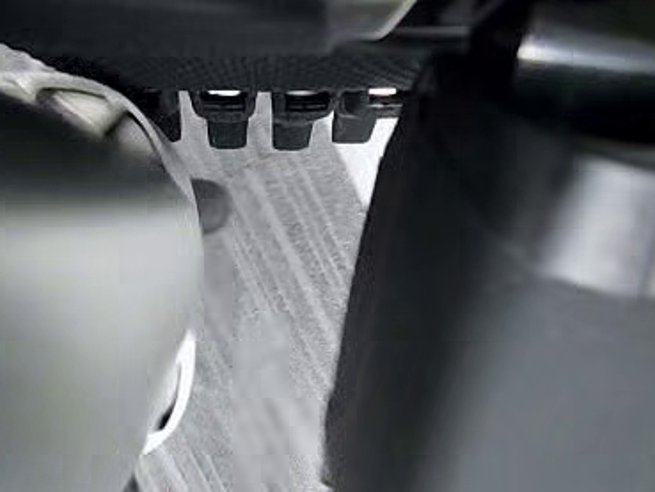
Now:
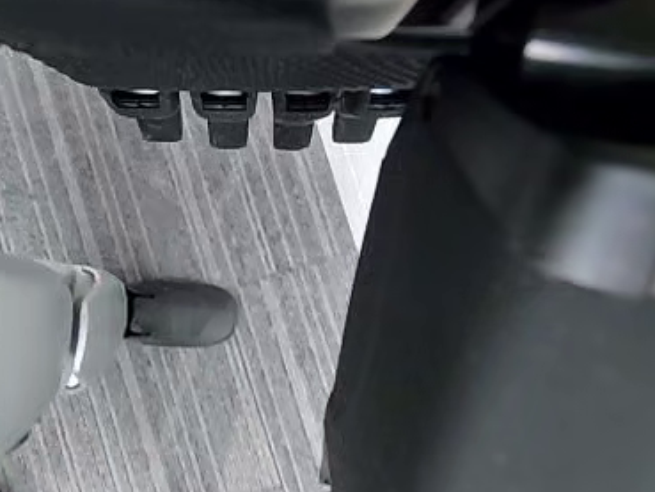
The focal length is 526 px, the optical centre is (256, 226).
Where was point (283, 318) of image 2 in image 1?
[266, 197]
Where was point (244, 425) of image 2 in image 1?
[245, 296]
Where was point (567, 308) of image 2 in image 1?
on the gripper
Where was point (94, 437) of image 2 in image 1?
hidden
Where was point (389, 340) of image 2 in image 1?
on the gripper
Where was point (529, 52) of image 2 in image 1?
on the gripper
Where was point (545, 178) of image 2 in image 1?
on the gripper
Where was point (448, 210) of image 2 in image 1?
on the gripper
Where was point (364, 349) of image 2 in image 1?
on the gripper
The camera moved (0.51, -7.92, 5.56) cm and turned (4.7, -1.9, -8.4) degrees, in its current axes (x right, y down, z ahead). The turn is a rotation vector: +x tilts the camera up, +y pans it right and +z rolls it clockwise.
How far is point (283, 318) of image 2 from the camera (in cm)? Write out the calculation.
Match in image 1: (266, 197)
Lens distortion: small
Without the rotation = (266, 197) rotated by (-4.7, 1.9, 8.4) degrees = (284, 243)
Parallax in y = 243 - 318 = -75 px
Pixels from centre = 243 - 226 = 17 px
Depth = (focal length × move down - pixels from centre × move ahead) / parallax = (526 × (-7.92) - 17 × 5.56) / (-75) = (-4165.92 - 94.52) / (-75) = -4260.44 / (-75) = 56.8 cm
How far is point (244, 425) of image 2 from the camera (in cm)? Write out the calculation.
Match in image 1: (245, 296)
Lens distortion: small
Without the rotation = (245, 296) rotated by (-4.7, 1.9, 8.4) degrees = (249, 339)
Parallax in y = 339 - 425 = -86 px
Pixels from centre = 339 - 226 = 113 px
Depth = (focal length × move down - pixels from centre × move ahead) / parallax = (526 × (-7.92) - 113 × 5.56) / (-86) = (-4165.92 - 628.28) / (-86) = -4794.2 / (-86) = 55.7 cm
